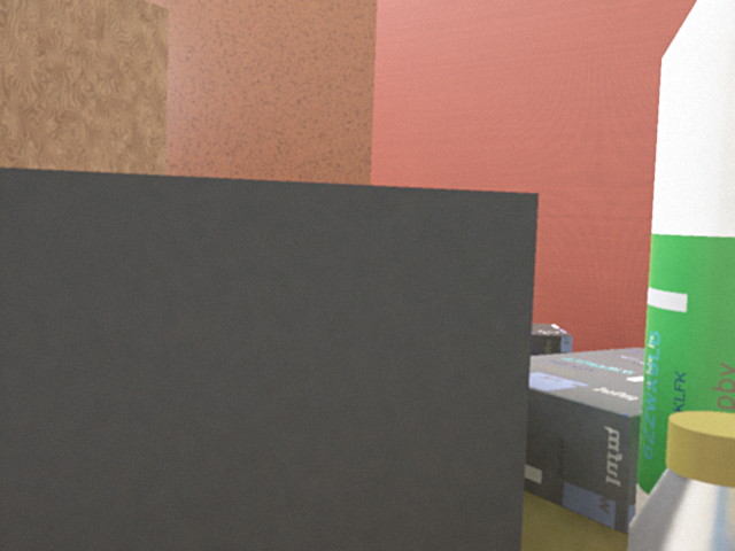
Measured from the camera, the closer of the surface at (269, 540) and the surface at (114, 123) is the surface at (269, 540).
Of the surface at (686, 305) and the surface at (98, 323), the camera is closer to the surface at (98, 323).
From the camera's viewpoint, the farther of the surface at (472, 35) and the surface at (374, 435) is the surface at (472, 35).
A string stretched from the surface at (98, 323) to the surface at (114, 123) would measure 0.949 metres.
